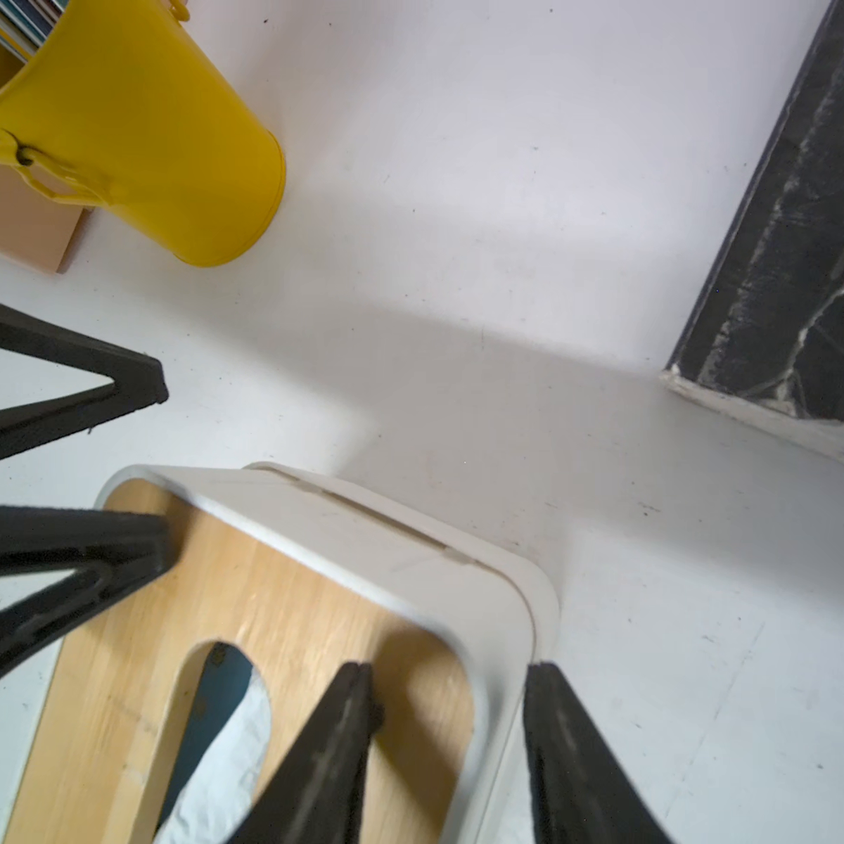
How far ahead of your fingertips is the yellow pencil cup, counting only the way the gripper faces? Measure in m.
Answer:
0.166
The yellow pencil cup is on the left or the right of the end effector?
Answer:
left
